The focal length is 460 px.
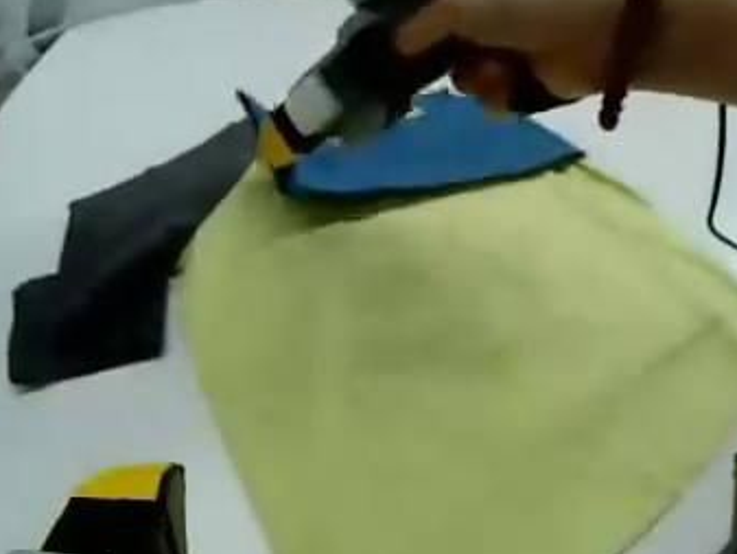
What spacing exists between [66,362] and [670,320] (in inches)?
14.27

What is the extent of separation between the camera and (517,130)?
1.346ft

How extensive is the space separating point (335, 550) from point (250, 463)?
54 millimetres

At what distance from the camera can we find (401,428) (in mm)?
205

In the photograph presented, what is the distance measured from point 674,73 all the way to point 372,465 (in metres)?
0.202

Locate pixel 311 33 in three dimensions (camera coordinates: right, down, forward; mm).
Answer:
(-100, -365, 640)

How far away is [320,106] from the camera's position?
0.662 feet

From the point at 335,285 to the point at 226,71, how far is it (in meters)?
0.398

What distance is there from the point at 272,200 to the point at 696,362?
0.299 m

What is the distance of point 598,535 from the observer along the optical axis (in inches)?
6.35

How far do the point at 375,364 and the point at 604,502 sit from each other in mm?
129

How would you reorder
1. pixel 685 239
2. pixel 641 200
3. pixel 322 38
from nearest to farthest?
pixel 685 239, pixel 641 200, pixel 322 38

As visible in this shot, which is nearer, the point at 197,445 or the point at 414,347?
the point at 197,445

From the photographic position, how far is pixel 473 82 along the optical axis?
0.192 metres

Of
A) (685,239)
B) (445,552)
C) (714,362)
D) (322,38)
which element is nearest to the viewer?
(445,552)

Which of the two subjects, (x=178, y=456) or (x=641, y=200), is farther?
(x=641, y=200)

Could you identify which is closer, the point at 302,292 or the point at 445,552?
the point at 445,552

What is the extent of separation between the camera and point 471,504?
177 millimetres

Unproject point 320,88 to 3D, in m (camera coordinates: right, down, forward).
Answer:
(-0.024, -0.082, 0.195)

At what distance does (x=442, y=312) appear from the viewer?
0.834ft

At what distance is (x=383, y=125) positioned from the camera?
0.727ft

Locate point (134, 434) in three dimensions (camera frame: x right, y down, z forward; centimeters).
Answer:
(-11.7, 7.6, 19.8)

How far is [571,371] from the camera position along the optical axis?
22.5cm
